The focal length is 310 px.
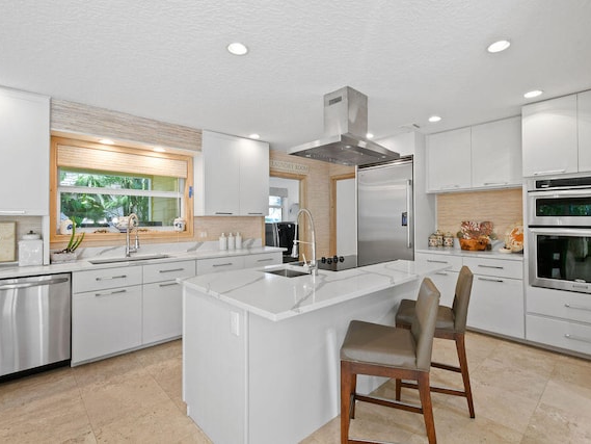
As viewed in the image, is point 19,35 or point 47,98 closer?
point 19,35

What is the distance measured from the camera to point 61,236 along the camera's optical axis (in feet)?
10.8

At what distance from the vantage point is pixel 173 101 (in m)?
3.03

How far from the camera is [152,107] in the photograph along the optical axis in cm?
320

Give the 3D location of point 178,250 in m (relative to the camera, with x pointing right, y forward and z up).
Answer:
(-1.48, 3.98, -0.35)

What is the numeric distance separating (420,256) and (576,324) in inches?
62.1

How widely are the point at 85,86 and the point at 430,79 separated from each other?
114 inches

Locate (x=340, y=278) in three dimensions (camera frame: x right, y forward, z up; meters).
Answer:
(0.29, 2.03, -0.37)

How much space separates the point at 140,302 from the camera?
3.15m

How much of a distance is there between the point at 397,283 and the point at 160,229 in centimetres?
313

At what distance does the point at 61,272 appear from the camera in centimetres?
272

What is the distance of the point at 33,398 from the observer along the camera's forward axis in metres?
2.33

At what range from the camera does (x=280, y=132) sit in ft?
13.3

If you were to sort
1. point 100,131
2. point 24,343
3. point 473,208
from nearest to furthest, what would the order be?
1. point 24,343
2. point 100,131
3. point 473,208

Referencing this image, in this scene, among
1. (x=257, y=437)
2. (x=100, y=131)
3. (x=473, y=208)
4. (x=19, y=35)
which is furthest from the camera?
(x=473, y=208)

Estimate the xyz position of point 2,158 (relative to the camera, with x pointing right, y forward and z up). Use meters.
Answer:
(-2.48, 2.71, 0.54)

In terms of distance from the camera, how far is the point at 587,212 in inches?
109

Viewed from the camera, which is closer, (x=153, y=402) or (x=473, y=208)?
(x=153, y=402)

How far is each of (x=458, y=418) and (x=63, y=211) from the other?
4.02 metres

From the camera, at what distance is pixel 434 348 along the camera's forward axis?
3.03 meters

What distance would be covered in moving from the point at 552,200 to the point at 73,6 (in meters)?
4.01

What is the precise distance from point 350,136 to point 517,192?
2512 millimetres

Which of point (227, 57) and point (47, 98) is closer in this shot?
point (227, 57)
